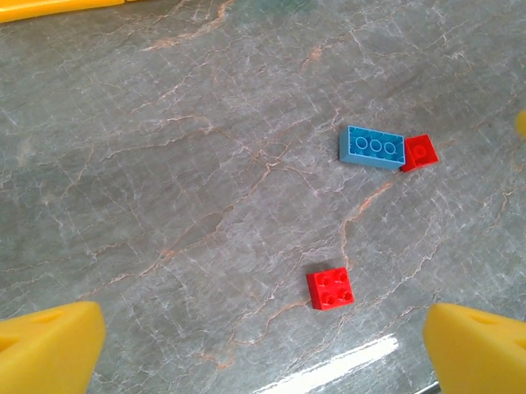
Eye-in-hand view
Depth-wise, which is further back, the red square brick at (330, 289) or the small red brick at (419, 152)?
the small red brick
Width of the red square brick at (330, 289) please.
about 3.7 cm
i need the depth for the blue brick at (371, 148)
about 32.1 cm
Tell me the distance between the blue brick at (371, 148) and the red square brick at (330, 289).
about 14.5 cm
